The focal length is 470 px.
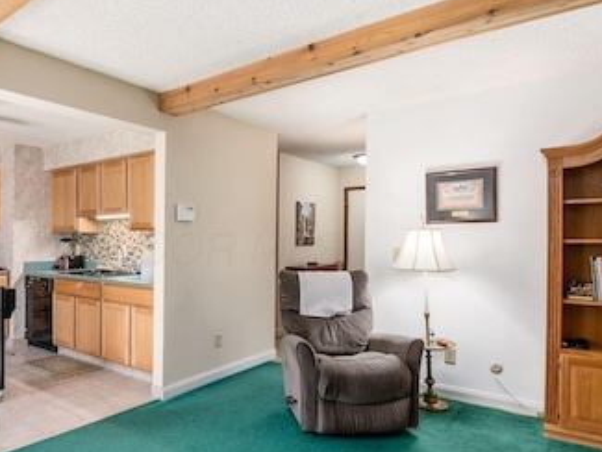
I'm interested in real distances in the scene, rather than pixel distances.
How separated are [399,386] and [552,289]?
46.1 inches

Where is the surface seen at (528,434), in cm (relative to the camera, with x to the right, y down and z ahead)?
(144, 138, 329)

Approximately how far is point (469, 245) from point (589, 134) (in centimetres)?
107

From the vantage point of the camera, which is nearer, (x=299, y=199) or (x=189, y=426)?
(x=189, y=426)

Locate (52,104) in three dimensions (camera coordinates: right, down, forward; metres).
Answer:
(-1.63, -0.79, 2.83)

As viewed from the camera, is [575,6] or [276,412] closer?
[575,6]

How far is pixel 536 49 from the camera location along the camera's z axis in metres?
3.17

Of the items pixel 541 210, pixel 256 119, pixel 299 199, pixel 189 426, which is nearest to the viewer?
pixel 189 426

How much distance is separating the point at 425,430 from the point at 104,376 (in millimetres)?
2814

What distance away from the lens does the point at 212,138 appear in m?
4.17

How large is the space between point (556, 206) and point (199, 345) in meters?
2.84

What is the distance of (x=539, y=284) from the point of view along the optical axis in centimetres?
371

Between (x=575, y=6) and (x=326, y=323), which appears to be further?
(x=326, y=323)

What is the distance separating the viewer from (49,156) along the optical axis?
17.8 ft

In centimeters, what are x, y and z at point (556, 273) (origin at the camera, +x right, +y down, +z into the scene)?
(157, 31, 328)

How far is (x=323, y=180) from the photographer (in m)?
6.75

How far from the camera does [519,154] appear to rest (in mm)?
3820

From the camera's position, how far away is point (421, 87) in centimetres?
379

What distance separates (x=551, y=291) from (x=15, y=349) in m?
5.31

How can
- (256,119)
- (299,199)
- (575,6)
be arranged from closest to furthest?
(575,6) < (256,119) < (299,199)

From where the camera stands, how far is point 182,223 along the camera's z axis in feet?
12.5

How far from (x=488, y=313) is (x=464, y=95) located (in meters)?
1.72

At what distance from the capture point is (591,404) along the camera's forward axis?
3171 mm
